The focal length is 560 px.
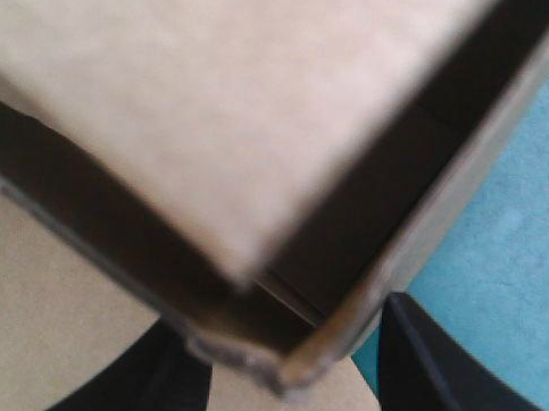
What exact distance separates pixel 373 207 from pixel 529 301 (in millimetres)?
70

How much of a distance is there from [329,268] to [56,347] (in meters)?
0.126

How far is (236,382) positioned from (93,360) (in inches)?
2.55

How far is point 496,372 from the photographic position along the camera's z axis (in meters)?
0.218

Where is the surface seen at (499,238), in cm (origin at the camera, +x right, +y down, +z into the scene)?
(9.0, 1.3, 22.4)

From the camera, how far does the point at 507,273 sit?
0.222m

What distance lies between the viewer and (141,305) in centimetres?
25.2

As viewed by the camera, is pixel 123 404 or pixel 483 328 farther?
pixel 483 328

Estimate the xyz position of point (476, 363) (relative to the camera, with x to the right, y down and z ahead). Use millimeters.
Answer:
(32, 25, 91)

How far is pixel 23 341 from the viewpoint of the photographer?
0.851 ft

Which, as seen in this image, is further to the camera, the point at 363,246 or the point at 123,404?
the point at 363,246

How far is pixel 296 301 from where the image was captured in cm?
23.4

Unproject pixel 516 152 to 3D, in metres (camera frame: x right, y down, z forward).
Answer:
(0.099, -0.022, 0.227)

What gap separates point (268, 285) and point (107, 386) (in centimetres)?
15.4

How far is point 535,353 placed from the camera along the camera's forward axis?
0.708ft

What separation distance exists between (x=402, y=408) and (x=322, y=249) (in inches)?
5.35

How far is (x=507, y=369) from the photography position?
0.217 metres

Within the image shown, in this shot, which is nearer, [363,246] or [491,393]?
[491,393]

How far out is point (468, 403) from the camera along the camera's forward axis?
79mm

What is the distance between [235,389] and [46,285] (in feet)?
0.326

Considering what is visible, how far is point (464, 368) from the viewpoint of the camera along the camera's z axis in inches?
3.49
